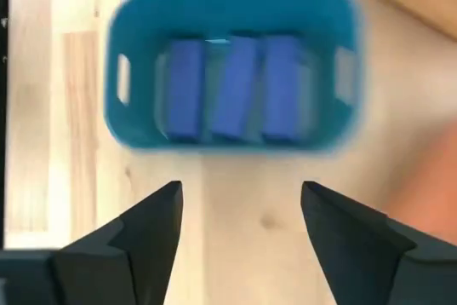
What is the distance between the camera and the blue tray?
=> 192 millimetres
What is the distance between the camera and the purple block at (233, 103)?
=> 206 millimetres
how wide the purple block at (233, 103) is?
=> 25 millimetres
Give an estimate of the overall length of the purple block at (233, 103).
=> 77 millimetres
